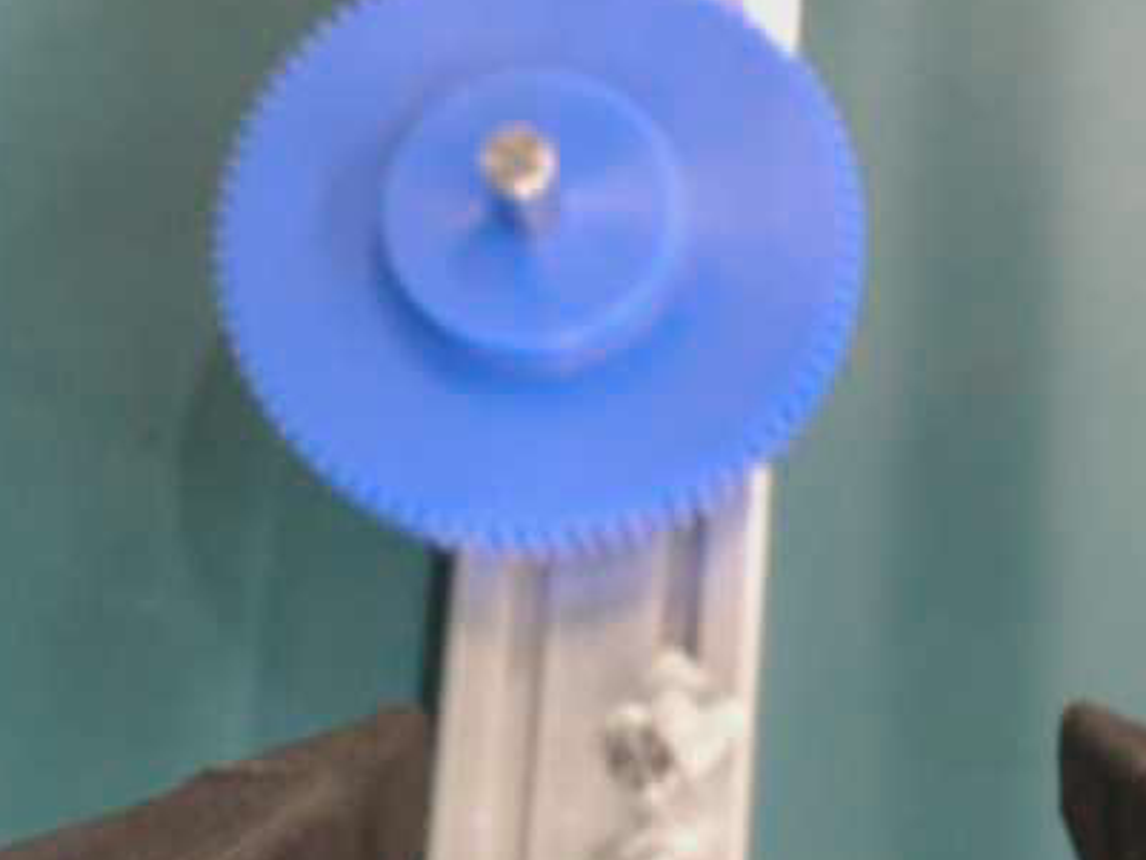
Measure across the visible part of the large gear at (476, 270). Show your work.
Actual size ≈ 12.0 cm
Edge pixels: (218, 270), (861, 270)
Size in the image = 861 − 218 = 643 px
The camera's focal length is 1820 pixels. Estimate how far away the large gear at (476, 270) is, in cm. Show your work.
Depth = focal length × actual size / size in the image = 1820 × 12.0 / 643 = 34.0 cm
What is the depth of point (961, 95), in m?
0.404
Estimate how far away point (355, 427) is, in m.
0.333
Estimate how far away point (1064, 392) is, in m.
0.389
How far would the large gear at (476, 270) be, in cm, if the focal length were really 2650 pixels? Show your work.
Depth = focal length × actual size / size in the image = 2650 × 12.0 / 643 = 49.5 cm
